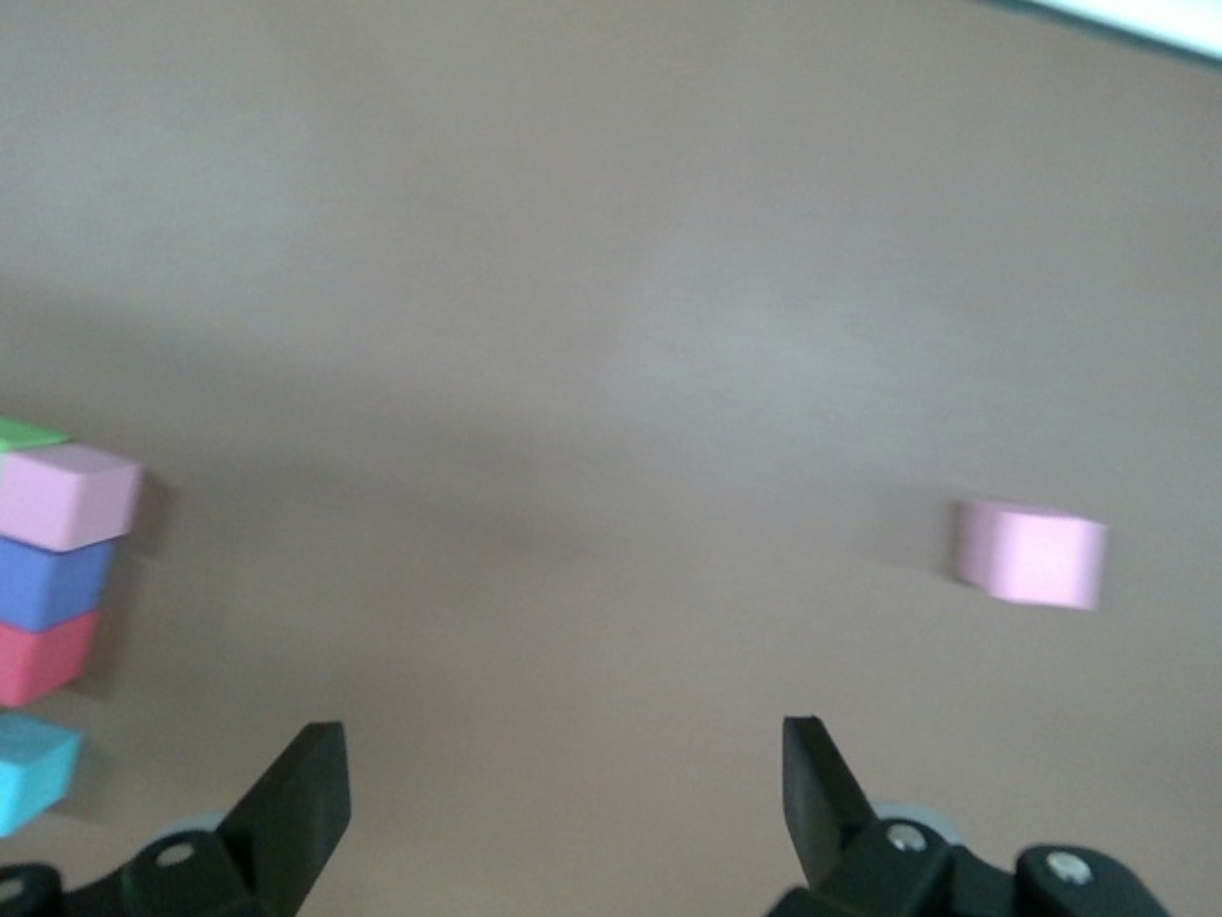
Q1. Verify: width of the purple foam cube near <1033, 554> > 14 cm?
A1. no

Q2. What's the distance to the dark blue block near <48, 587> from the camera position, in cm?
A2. 53.5

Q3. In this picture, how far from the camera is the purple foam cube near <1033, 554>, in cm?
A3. 52.5

